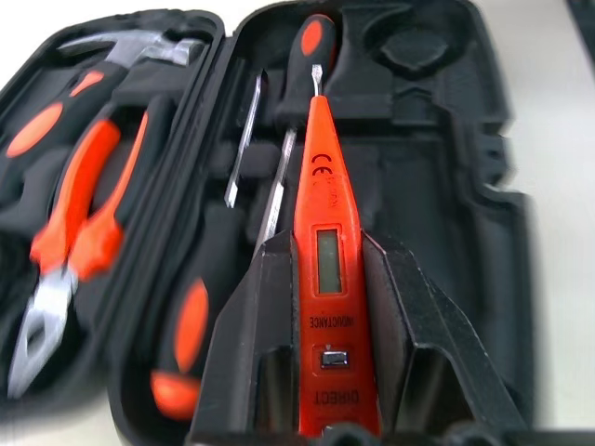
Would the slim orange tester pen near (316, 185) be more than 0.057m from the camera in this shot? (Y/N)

Y.

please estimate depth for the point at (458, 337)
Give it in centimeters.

Approximately 6.0cm.

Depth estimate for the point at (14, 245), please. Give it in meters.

Approximately 0.171m.

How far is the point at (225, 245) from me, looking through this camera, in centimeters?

Approximately 15.3cm.

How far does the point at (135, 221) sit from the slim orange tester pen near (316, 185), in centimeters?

Approximately 10.0cm.

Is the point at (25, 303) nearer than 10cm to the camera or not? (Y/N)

N.

